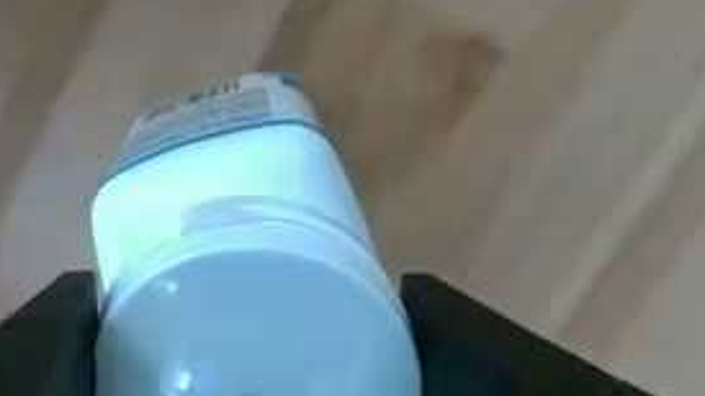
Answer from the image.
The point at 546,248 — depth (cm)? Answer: 20.0 centimeters
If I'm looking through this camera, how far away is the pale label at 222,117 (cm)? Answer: 13.1 centimeters
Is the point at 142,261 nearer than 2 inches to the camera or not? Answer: nope
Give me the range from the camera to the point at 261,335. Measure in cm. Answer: 9.6 centimeters
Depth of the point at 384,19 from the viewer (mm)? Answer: 177 millimeters
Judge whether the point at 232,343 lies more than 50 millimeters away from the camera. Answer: yep
